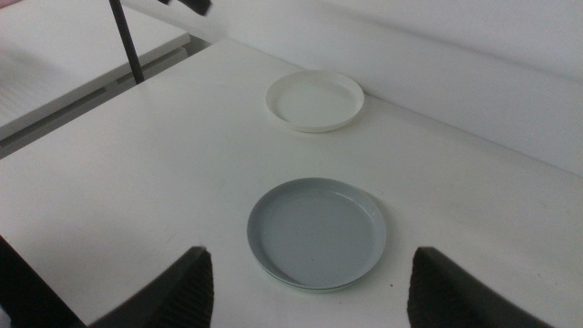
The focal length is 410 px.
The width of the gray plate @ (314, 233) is 18.2 cm.
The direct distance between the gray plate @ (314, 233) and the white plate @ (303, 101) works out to 29.9 cm.
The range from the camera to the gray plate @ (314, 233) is 55.9 cm.
